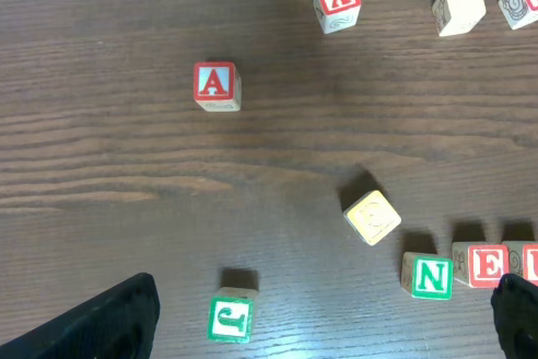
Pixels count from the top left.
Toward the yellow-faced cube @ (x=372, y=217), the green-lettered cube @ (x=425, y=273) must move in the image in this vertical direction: up.
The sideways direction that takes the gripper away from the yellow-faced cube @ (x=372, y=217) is left.
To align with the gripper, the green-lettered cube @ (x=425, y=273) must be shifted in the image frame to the left.
